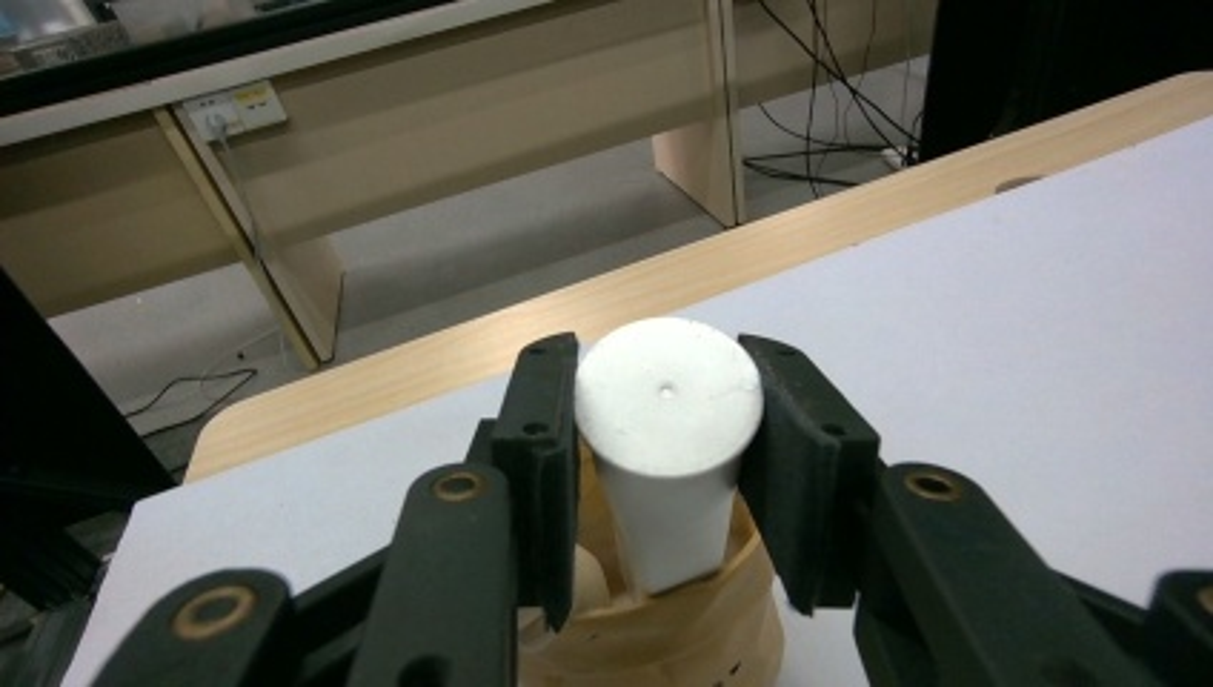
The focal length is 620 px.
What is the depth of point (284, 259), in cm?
162.8
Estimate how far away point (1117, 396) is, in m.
0.241
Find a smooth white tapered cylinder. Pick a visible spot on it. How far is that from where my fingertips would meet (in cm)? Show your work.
Where the fingertips would meet: at (658, 385), depth: about 11.4 cm
Smooth white tapered cylinder: at (665, 430), depth: about 9.0 cm
Forward = object depth - fingertip depth = 9.0 - 11.4 = -2.4 cm
Right of the fingertips: about -0.1 cm
Down from the fingertips: about 0.5 cm
Straight-line distance = sqrt(forward^2 + right^2 + down^2) = sqrt((-2.4)^2 + (-0.1)^2 + 0.5^2) = 2.5 cm
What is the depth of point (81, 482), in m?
1.068
